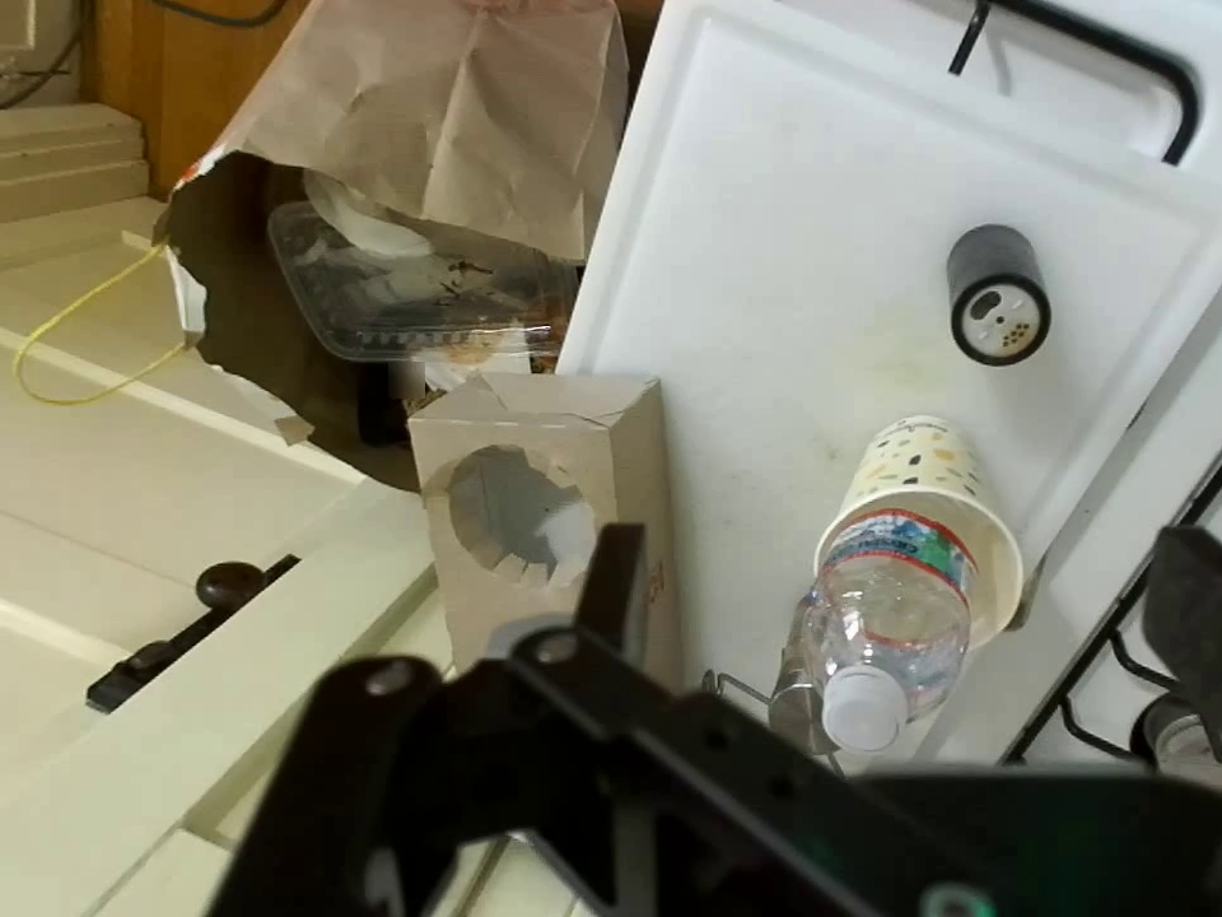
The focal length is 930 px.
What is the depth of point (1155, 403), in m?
0.498
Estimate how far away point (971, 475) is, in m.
0.420
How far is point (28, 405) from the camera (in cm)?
103.9
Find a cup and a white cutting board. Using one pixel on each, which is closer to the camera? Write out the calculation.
Cup: at (918, 475), depth ≈ 40.0 cm
White cutting board: at (816, 163), depth ≈ 44.5 cm
Compare the depths: 40.0 < 44.5
Answer: cup
